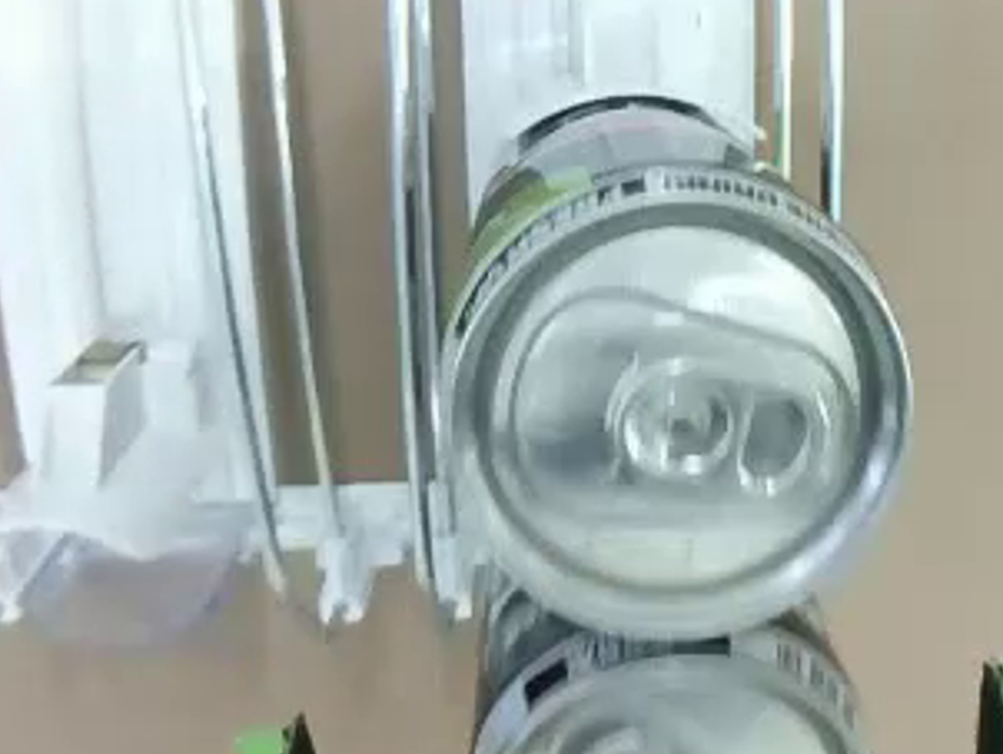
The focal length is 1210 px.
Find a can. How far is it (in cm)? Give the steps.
Position in the image: (672, 367)
Edge pixels: (443, 367), (908, 367)
Span in pixels = 908 − 443 = 465 px
Real span ≈ 5.4 cm
Depth = focal length × real span ÷ span in pixels = 1210 × 5.4 ÷ 465 = 14.1 cm
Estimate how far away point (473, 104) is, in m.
0.264
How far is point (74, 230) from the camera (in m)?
0.268
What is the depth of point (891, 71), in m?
0.272
